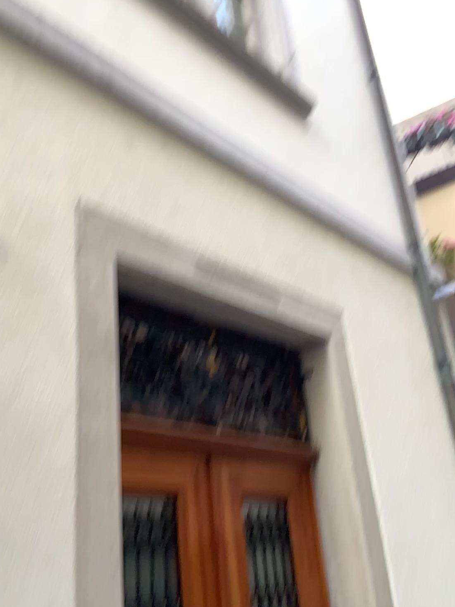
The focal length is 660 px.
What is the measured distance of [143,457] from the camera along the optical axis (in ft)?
9.28

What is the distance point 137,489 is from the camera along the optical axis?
280 centimetres

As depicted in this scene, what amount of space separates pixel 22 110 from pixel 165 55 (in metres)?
1.21

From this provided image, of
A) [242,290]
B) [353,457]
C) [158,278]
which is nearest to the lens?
[158,278]

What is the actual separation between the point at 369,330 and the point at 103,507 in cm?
258

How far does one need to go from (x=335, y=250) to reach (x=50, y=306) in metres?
2.43

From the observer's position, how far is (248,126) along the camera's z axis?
156 inches

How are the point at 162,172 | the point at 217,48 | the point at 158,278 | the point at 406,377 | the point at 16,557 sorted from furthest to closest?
the point at 406,377 > the point at 217,48 > the point at 162,172 > the point at 158,278 > the point at 16,557

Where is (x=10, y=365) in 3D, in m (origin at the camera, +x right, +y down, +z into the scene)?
(-0.70, 0.20, 2.14)

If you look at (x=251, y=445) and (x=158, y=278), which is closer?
(x=158, y=278)

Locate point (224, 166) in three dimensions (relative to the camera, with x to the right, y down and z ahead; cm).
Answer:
(-2, -74, 358)

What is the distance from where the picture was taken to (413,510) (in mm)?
3950

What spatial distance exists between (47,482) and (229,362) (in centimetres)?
150

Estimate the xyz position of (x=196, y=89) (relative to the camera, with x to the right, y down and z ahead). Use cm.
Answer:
(-17, -119, 364)

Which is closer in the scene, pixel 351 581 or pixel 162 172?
pixel 162 172

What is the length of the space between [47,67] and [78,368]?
1.30 meters

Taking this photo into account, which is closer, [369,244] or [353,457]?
[353,457]

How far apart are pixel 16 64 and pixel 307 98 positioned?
264cm

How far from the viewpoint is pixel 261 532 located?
3335 mm

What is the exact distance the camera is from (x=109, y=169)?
2.84 m

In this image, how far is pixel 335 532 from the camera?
3505mm

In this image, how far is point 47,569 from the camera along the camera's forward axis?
6.60 ft

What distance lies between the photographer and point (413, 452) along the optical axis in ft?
13.9
